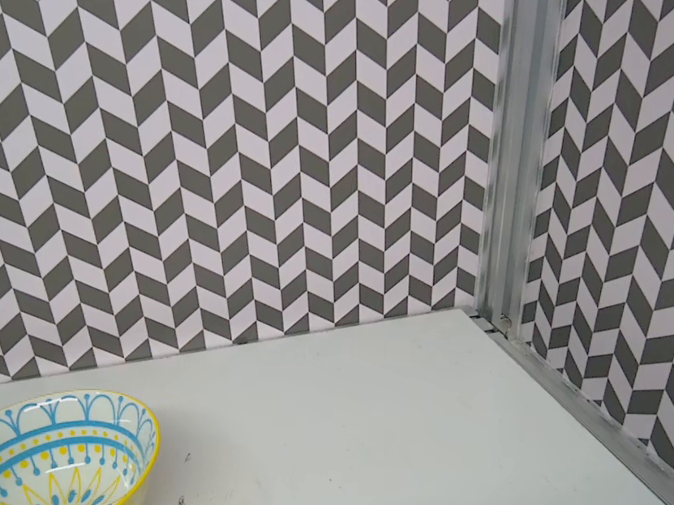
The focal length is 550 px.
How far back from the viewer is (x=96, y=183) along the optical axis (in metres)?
0.444

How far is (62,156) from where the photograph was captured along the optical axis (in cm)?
42.9

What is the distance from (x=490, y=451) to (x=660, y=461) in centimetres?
14.4

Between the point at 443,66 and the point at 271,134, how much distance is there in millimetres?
155

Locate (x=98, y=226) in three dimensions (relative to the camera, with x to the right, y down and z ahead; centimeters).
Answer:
(-20.6, -2.1, 45.3)

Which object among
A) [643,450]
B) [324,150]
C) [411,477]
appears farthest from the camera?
[324,150]

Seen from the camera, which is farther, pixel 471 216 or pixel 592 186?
pixel 471 216

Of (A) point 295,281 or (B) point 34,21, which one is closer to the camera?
(B) point 34,21

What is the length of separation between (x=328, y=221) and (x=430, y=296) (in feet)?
0.439

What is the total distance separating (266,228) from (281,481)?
23.9cm

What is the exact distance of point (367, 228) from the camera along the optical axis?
20.94 inches

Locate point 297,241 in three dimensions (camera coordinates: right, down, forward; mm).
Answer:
(-39, -7, 514)

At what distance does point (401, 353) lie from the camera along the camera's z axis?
46.2 centimetres

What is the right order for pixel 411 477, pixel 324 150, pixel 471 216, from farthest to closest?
pixel 471 216
pixel 324 150
pixel 411 477

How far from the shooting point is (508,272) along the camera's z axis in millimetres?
561

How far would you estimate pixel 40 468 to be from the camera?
289 mm

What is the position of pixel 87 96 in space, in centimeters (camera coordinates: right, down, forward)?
(-19.7, -11.4, 42.5)

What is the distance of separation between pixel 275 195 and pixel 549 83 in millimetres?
238

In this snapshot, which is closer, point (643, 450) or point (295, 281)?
point (643, 450)

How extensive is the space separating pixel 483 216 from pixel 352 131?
0.155 metres

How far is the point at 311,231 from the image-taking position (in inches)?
20.30

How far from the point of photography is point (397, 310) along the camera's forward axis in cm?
56.7

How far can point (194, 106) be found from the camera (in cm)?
45.5
